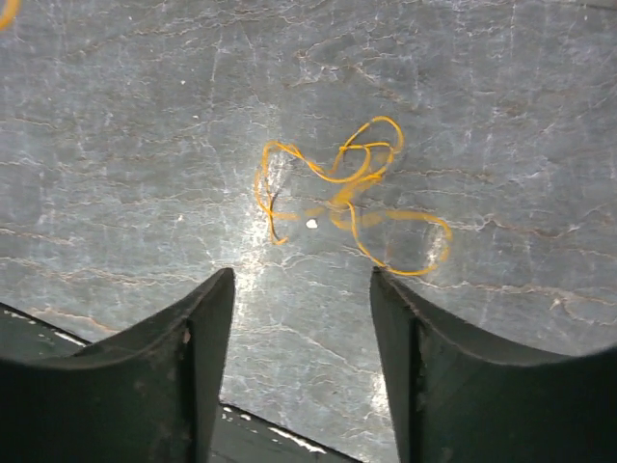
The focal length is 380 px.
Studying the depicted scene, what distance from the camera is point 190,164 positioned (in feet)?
0.886

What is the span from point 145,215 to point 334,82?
16.8 centimetres

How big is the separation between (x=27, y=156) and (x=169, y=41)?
153mm

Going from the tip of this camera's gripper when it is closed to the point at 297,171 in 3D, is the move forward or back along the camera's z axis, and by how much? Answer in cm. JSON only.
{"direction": "forward", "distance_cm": 10.4}

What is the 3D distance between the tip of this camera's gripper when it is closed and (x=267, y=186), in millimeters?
123

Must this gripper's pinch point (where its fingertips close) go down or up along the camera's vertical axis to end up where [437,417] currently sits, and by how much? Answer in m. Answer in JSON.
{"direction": "down", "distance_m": 0.020}

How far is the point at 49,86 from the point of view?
11.43 inches

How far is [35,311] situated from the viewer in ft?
1.037

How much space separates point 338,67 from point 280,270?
0.140 m

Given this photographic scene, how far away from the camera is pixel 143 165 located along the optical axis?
27.9 cm

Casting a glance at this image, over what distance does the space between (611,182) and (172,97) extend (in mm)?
284

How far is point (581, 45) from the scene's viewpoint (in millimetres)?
209

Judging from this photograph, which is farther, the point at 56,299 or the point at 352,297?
the point at 56,299

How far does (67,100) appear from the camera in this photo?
288mm

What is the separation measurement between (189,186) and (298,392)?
0.167 metres

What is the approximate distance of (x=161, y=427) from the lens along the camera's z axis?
0.246 ft

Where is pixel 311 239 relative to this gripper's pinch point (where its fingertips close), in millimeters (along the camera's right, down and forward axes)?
(6, -13, 106)

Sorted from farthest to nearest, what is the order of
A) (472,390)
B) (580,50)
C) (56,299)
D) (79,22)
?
(56,299)
(79,22)
(580,50)
(472,390)

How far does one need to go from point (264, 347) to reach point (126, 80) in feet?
0.722

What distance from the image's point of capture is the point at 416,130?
0.766 ft

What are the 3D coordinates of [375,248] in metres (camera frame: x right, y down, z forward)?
(0.045, 0.011, 0.246)

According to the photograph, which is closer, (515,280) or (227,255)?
(515,280)

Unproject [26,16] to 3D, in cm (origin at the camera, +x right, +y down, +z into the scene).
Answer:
(-21.7, -16.6, 28.9)

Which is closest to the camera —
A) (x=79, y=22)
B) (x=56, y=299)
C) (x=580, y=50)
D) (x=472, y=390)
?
(x=472, y=390)

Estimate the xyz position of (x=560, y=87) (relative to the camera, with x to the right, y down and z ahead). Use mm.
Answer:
(145, -83, 214)

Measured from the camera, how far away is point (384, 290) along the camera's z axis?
4.98 inches
